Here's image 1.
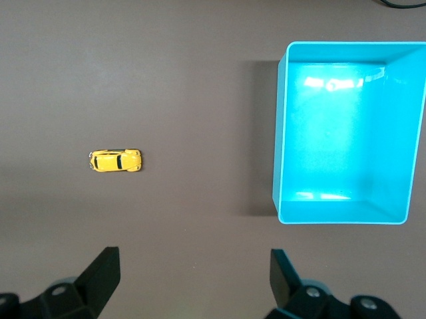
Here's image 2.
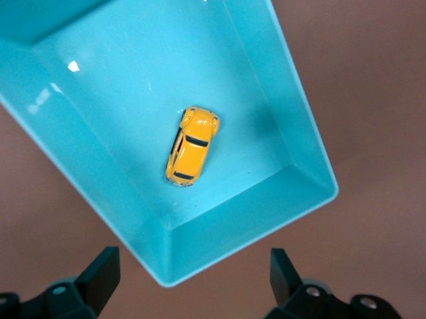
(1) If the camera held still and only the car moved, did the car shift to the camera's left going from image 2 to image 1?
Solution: yes
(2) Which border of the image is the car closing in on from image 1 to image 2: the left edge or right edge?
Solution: right edge
